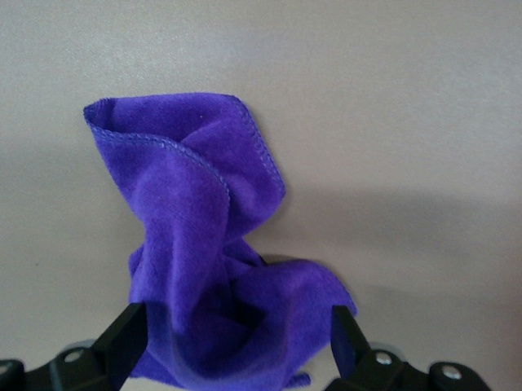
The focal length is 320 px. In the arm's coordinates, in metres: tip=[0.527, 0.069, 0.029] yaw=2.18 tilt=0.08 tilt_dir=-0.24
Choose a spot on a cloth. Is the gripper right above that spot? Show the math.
Cloth: pixel (232, 323)
Where the gripper would land: (242, 311)
Offset right in the image ≈ -0.003 m
Offset up in the image ≈ 0.002 m
Image right, in the arm's axes = (cos(yaw), sin(yaw)) = (cos(2.18), sin(2.18)) = (-0.572, 0.820)
Image up, in the arm's axes = (-sin(yaw), cos(yaw)) = (-0.820, -0.572)
Move = offset right × image right + offset up × image up = -0.003 × (-0.572, 0.820) + 0.002 × (-0.820, -0.572) = (0.000, -0.004) m
Goal = tip + move = (0.527, 0.069) + (0.000, -0.004) = (0.527, 0.065) m
Distance to move = √(0.000² + (-0.004)²) = 0.004 m
Lined up (within 0.02 m)? 0.004 < 0.02, so yes
